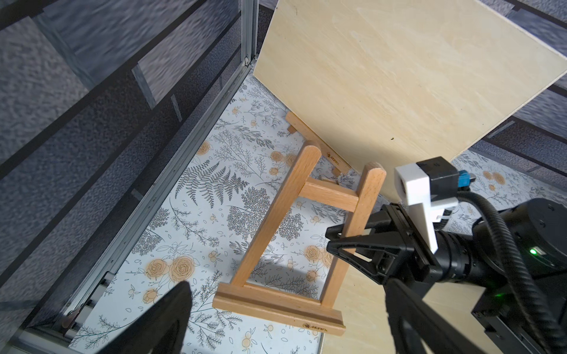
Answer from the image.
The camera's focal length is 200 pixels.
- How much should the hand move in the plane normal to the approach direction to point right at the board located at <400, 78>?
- right: 7.8 inches, up: 2.9 inches
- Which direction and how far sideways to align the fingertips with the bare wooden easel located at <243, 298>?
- left: 2.3 inches
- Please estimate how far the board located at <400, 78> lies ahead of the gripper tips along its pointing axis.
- 12.5 inches
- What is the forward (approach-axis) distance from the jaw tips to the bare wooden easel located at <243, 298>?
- 4.2 inches
